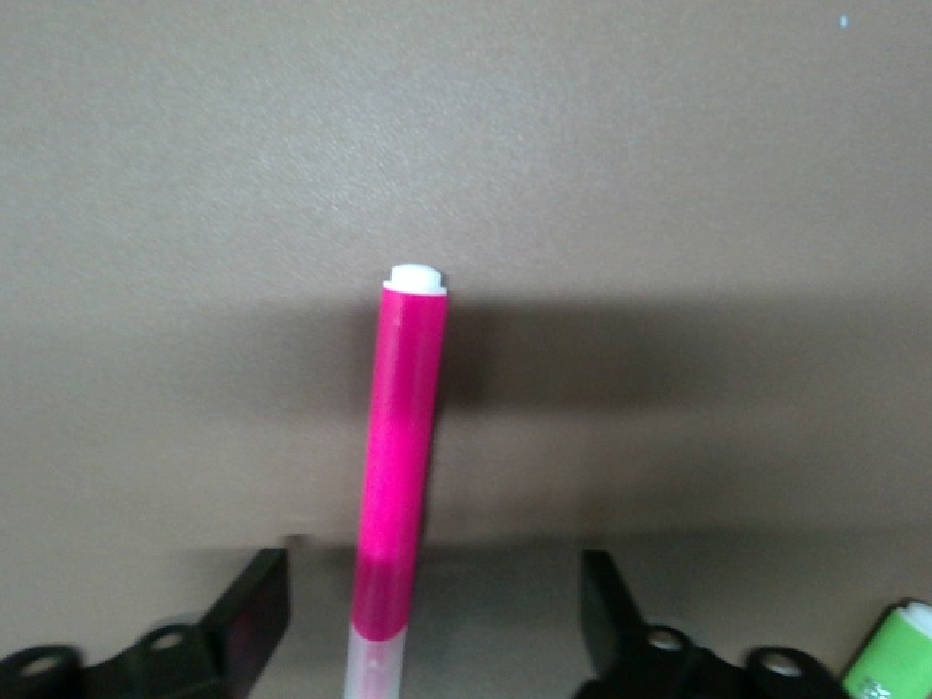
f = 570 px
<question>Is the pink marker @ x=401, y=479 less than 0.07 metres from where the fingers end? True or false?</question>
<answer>True</answer>
